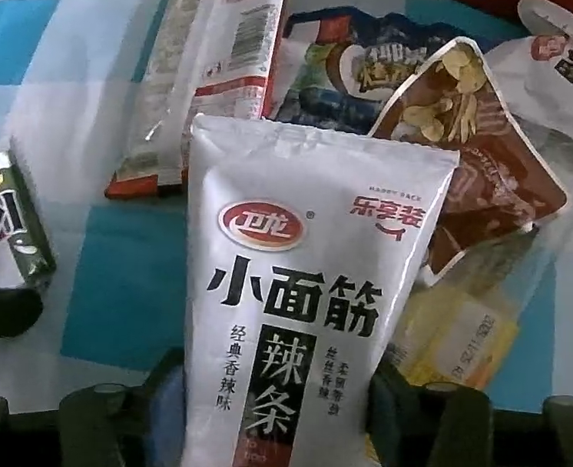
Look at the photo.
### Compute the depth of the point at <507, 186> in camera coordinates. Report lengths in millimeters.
The depth is 188 mm.

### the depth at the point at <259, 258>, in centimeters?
Estimated at 12.4 cm.

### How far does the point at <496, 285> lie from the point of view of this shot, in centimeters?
About 19.1 cm.

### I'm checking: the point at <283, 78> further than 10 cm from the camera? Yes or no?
Yes.

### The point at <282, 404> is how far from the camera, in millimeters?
122 mm, roughly.

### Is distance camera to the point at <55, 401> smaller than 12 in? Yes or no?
Yes.

